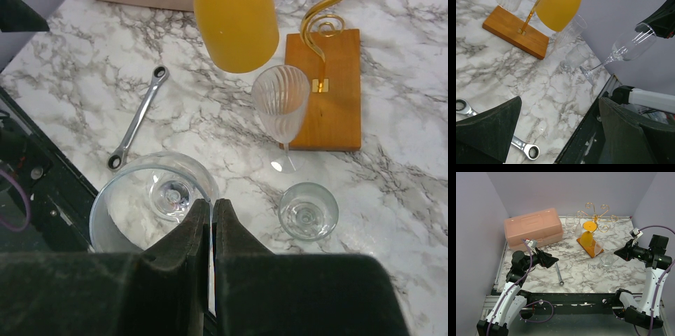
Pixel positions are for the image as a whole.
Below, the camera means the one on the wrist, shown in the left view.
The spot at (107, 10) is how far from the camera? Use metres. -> Approximately 0.650 metres
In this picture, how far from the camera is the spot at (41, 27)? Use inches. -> Approximately 14.1 inches
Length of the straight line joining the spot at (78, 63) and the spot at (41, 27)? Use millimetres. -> Approximately 295 millimetres
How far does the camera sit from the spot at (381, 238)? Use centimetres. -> Approximately 38.7 centimetres
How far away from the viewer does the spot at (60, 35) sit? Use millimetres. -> Approximately 670 millimetres
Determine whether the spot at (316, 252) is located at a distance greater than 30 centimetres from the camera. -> Yes
